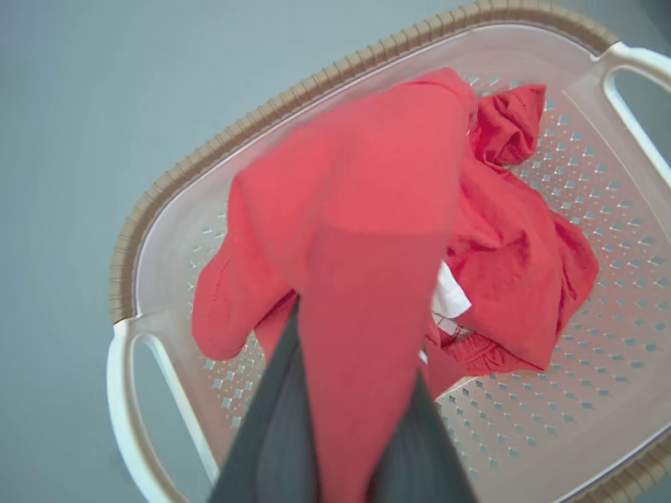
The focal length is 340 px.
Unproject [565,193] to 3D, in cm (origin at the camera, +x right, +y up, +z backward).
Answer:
(17.8, 4.5, -26.0)

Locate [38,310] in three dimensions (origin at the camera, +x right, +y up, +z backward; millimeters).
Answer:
(-339, -68, -382)

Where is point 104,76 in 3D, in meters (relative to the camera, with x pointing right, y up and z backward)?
(-0.275, 0.209, -0.392)

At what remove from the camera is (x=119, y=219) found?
37.5cm

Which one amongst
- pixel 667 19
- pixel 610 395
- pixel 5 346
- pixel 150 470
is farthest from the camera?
pixel 5 346

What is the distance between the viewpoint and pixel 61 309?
378mm

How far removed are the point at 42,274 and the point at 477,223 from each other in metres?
0.462

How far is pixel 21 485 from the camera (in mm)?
371

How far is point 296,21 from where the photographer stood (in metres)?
0.364

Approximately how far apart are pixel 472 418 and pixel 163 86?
45.3cm

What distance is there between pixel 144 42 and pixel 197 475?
48.6 cm

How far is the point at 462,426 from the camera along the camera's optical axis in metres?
0.264

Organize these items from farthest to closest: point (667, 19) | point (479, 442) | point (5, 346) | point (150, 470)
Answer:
point (5, 346)
point (667, 19)
point (479, 442)
point (150, 470)

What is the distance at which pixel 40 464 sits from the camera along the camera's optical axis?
0.370 metres

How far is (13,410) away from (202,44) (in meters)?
0.473

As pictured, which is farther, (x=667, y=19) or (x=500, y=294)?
(x=667, y=19)

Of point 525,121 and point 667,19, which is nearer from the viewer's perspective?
point 525,121

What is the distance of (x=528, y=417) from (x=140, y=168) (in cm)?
43.0

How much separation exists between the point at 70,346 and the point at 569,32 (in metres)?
0.515

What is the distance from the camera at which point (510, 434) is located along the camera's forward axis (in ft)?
0.748

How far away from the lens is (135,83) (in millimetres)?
386

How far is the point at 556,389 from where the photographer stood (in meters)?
0.240

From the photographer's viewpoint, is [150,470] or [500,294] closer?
[150,470]
